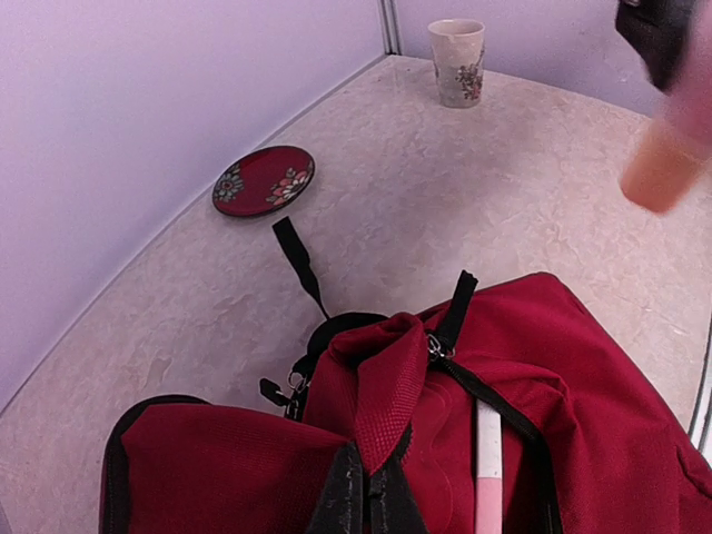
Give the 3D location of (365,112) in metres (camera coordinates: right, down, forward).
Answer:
(0.015, -0.273, 0.658)

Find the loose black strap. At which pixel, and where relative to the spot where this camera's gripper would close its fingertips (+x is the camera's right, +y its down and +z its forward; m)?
[298, 260], offset (-0.071, -0.059, 0.371)

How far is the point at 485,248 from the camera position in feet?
1.399

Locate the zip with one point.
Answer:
(434, 345)

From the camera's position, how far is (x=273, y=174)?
0.576 metres

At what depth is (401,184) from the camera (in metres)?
0.519

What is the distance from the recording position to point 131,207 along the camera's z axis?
0.519 m

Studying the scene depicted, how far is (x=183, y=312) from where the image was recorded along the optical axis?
1.484 feet

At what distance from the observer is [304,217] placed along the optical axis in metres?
0.514

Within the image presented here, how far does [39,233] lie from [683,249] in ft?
2.726

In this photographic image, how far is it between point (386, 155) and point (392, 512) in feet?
1.796

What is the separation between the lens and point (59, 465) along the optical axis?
340 millimetres

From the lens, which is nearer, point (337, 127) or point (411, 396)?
point (411, 396)

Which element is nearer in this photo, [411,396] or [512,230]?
[411,396]

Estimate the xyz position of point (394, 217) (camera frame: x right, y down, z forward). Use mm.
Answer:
(46, -62, 483)

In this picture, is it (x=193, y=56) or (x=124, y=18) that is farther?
(x=193, y=56)

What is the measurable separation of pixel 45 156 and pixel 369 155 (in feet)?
1.520

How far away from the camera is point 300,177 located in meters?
0.555

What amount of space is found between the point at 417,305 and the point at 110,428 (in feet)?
1.238
